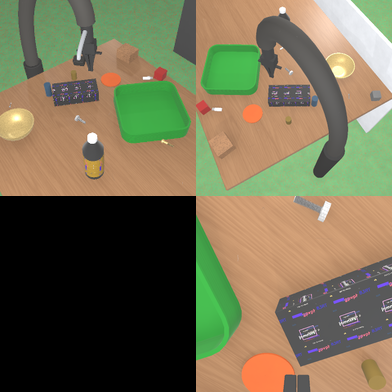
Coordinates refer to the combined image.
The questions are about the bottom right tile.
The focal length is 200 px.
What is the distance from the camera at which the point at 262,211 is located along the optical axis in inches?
10.36

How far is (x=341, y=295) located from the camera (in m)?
0.24

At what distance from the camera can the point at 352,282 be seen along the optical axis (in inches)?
9.27

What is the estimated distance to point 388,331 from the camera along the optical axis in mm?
250

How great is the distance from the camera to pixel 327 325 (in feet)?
0.82

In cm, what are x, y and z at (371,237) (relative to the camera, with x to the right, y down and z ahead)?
(10.6, -7.7, 26.6)

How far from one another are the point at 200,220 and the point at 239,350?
0.21 meters

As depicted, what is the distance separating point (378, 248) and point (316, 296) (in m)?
0.11

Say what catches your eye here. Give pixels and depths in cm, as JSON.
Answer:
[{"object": "box", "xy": [355, 309], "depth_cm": 24.2}, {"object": "bolt", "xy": [315, 208], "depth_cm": 24.5}, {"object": "coaster", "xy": [266, 374], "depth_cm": 33.9}, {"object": "cylinder", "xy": [373, 374], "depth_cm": 29.1}]

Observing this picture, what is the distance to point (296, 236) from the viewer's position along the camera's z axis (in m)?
0.27

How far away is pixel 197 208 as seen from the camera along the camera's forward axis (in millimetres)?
267

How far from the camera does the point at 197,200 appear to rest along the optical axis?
264 millimetres

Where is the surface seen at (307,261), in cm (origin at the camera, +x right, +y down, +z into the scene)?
(1.9, -4.6, 28.0)
